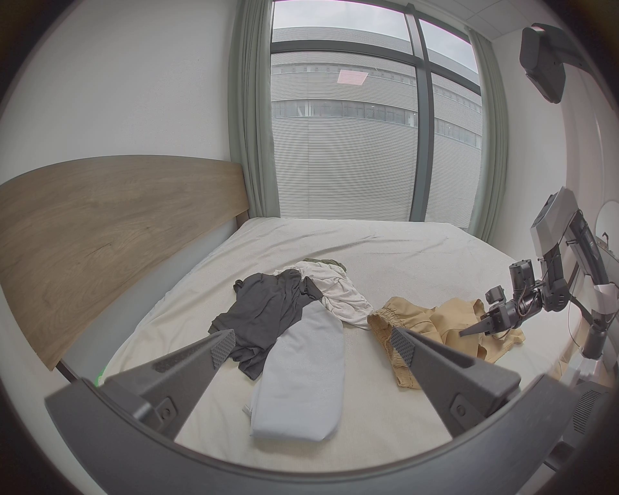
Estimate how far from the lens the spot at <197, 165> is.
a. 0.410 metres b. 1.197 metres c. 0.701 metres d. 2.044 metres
c

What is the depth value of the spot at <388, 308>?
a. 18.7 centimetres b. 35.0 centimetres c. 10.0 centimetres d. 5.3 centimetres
b

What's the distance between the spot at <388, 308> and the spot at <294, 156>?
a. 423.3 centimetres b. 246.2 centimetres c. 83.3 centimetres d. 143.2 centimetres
d

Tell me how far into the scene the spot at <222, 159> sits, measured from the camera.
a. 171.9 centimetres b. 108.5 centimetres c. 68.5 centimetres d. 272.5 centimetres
b

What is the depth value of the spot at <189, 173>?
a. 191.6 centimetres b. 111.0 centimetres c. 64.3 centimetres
c

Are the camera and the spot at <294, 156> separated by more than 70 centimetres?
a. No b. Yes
b

